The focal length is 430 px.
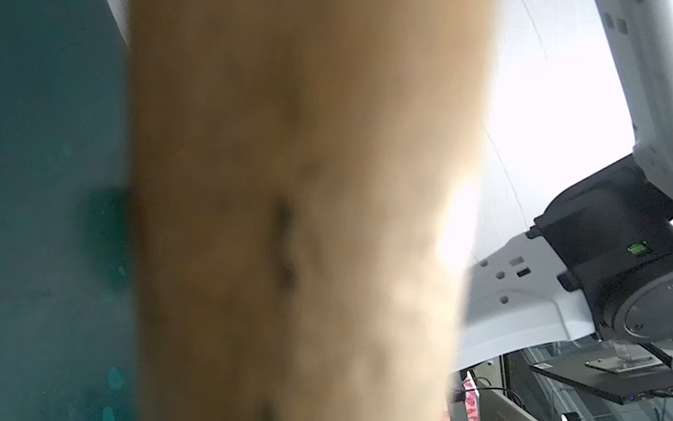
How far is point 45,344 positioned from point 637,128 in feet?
1.163

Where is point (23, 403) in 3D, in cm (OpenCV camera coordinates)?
(-17.4, 10.0, 20.5)

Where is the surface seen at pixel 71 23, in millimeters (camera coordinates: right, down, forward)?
(-239, -157, 362)

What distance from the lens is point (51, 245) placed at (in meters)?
0.260

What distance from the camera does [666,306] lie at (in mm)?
292

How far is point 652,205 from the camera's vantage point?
0.977ft

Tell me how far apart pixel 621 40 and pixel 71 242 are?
0.335 m

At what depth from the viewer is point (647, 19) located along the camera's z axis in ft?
0.652

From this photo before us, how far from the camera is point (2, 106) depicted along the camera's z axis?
24.9 centimetres

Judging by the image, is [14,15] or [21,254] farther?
[14,15]

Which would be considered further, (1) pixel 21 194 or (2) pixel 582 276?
(2) pixel 582 276

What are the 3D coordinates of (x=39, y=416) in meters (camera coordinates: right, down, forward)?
(-0.171, 0.111, 0.214)

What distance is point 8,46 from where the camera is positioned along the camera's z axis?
0.269 metres

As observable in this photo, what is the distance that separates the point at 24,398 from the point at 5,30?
23.1 centimetres

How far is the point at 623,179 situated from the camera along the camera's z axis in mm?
318

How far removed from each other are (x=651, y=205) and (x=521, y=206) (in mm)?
384

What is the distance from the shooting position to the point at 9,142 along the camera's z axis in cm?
24.7

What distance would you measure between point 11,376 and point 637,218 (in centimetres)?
38.3

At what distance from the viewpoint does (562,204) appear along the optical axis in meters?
0.337

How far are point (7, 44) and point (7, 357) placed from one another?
0.651 ft
